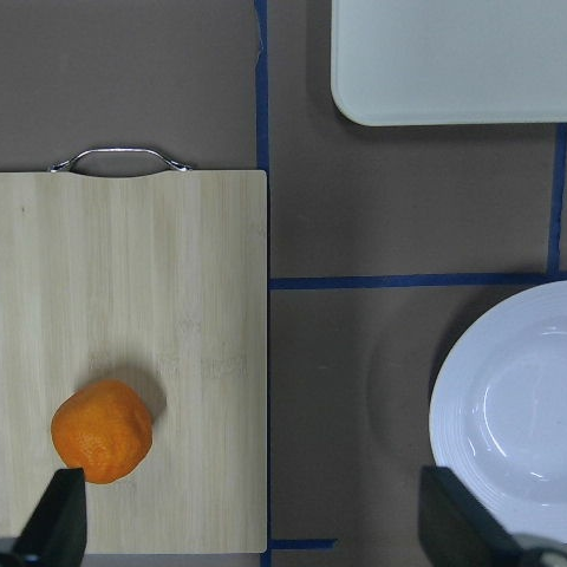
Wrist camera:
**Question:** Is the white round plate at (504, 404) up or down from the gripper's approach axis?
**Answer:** down

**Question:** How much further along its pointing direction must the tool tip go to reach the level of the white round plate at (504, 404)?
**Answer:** roughly 0.30 m

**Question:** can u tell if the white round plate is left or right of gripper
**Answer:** right

